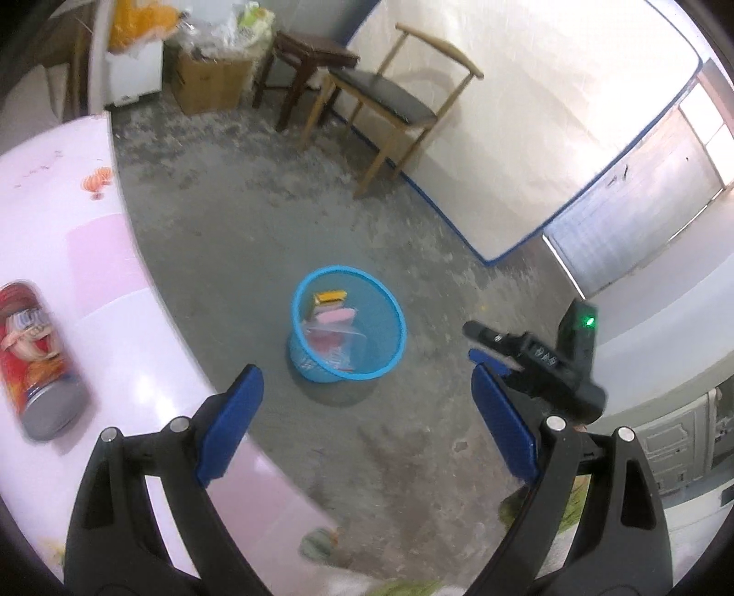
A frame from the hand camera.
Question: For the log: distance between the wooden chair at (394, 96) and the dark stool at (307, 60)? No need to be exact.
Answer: 38 centimetres

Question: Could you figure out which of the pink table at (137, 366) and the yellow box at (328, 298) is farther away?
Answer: The yellow box

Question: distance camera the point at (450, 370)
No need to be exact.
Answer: 89 centimetres

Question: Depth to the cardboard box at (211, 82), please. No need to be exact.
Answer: 83 centimetres

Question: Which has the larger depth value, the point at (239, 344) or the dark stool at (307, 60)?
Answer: The dark stool at (307, 60)

